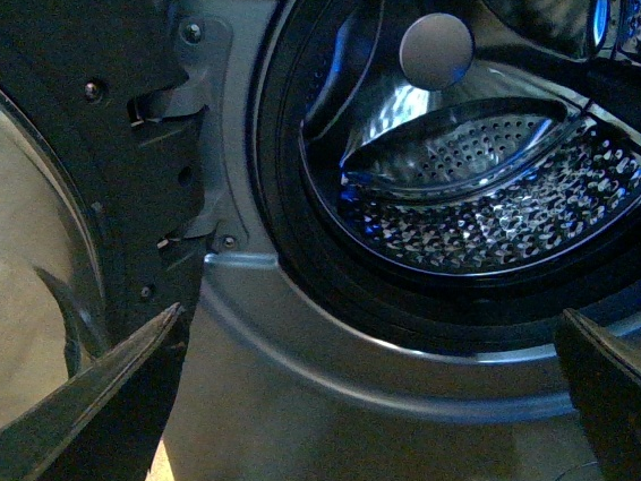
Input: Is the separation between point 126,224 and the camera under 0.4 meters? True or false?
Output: true
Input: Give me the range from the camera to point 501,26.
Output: 0.643 meters
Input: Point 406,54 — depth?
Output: 0.667 meters
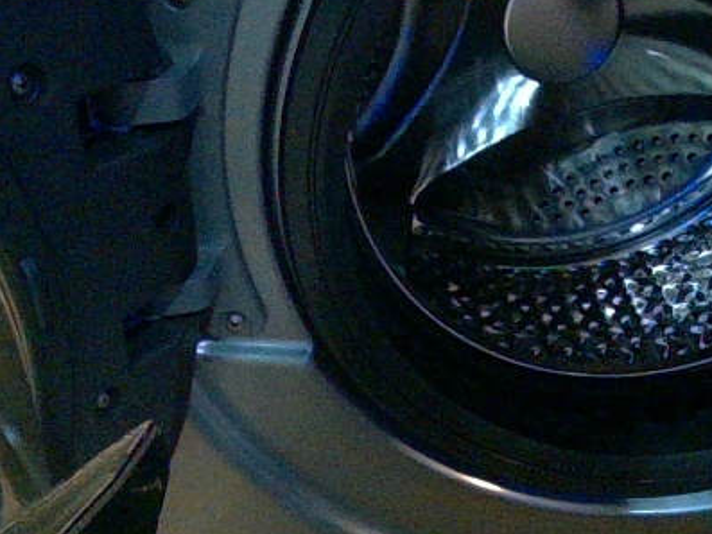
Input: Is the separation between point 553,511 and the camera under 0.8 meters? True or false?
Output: true
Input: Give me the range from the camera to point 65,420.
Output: 0.252 meters
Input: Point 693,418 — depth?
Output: 0.418 meters
